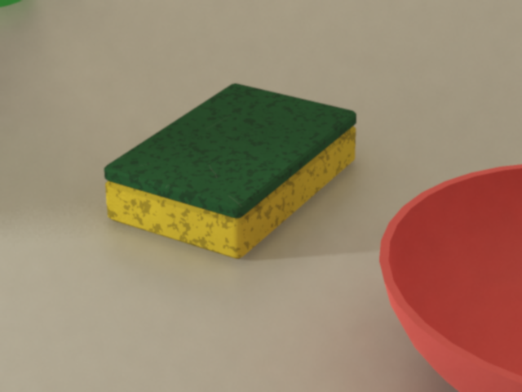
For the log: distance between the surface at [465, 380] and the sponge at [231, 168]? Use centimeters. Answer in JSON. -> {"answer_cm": 16.3}
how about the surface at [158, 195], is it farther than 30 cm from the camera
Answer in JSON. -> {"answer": true}
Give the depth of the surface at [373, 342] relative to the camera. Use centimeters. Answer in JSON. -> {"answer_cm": 41.2}
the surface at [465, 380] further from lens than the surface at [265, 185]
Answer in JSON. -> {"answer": false}
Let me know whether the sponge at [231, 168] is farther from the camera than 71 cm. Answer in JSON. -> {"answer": false}
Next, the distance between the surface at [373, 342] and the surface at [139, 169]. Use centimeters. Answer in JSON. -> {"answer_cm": 12.3}
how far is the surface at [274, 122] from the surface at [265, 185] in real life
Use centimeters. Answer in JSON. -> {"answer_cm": 5.6}
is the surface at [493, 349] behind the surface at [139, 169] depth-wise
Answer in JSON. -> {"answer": false}
